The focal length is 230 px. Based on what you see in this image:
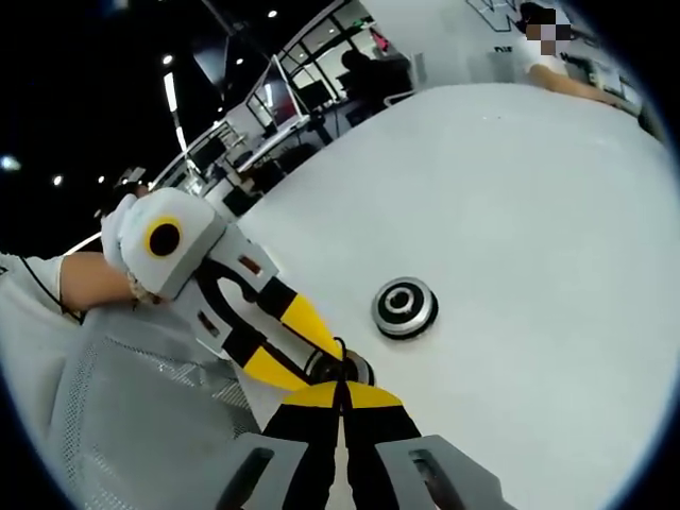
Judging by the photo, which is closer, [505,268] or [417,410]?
[417,410]

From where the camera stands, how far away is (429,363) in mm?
124

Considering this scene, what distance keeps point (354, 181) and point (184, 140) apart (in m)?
5.404

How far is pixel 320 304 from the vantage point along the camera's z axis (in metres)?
0.203

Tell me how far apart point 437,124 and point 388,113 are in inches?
13.90

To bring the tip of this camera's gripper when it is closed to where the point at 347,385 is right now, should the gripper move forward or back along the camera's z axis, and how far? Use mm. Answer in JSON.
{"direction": "back", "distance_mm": 27}

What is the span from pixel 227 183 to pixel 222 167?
33.8 cm

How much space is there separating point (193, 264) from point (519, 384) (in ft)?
0.746

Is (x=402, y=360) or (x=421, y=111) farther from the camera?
(x=421, y=111)

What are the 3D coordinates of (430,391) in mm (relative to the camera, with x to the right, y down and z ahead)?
(52, 71, 112)

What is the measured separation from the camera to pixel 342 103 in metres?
1.628

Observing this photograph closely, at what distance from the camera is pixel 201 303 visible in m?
0.139

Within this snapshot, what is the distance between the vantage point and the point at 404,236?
0.676 feet

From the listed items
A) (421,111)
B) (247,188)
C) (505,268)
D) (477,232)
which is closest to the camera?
(505,268)

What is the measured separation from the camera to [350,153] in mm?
456

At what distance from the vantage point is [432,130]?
13.86 inches

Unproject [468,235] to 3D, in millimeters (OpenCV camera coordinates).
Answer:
(107, -31, 169)

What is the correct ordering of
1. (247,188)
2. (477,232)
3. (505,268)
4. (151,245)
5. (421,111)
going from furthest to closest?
(247,188) → (421,111) → (477,232) → (505,268) → (151,245)

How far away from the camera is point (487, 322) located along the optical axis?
0.120m

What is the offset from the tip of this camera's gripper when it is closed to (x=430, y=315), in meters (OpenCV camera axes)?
(0.051, -0.035, 0.005)

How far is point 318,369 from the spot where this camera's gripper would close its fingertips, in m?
0.023

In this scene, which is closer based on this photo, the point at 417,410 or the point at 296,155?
the point at 417,410

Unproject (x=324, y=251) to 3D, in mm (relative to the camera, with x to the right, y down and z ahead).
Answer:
(-20, -23, 252)

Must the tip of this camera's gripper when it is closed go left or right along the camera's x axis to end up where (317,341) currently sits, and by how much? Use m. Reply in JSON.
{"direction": "left", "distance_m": 0.019}

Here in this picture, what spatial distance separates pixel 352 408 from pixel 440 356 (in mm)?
74

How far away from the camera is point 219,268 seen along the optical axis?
0.153 meters
